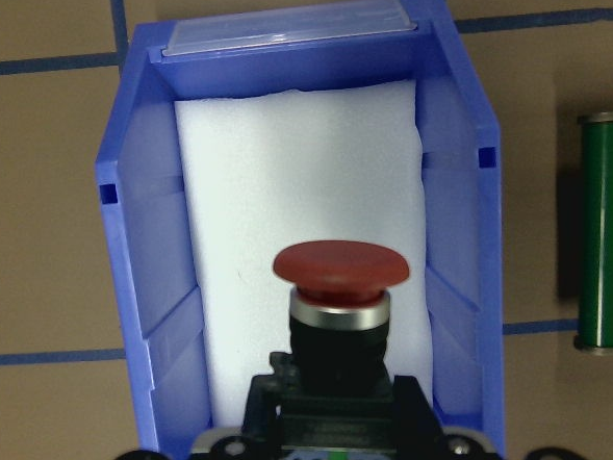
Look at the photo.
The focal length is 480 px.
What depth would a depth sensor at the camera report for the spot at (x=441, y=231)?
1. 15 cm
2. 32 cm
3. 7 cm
2.
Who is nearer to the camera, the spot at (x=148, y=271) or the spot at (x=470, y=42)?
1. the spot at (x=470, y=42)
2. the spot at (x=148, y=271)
2.
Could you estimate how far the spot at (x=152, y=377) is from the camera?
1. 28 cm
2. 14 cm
1.
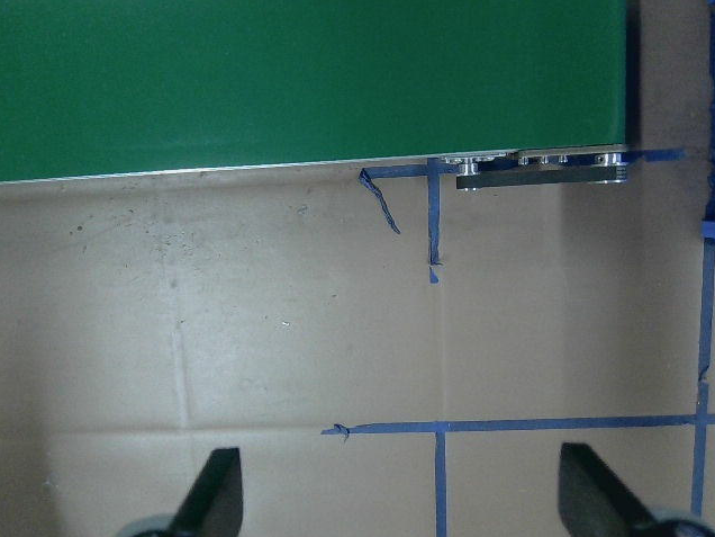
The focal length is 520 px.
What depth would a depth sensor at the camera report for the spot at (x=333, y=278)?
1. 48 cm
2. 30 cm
1.
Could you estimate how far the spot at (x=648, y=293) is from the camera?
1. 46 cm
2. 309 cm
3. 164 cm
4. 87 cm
1.
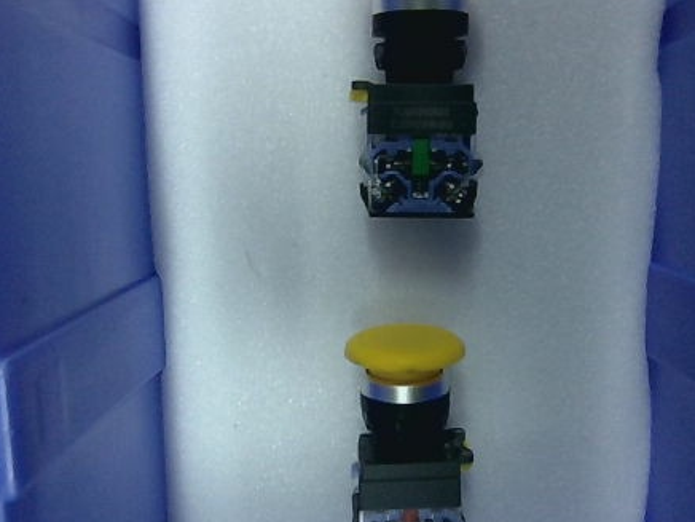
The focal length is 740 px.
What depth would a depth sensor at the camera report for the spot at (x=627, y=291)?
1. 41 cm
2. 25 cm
2.
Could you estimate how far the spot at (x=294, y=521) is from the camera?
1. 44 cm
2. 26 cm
2.
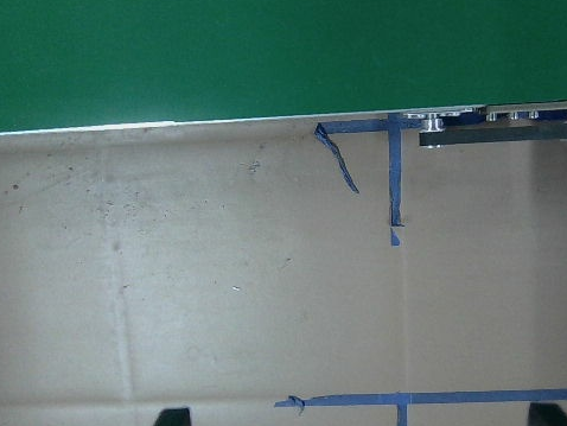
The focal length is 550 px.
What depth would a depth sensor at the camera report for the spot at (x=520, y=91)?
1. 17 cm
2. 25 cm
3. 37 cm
3.
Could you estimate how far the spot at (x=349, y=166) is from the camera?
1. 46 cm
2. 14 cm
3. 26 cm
1.
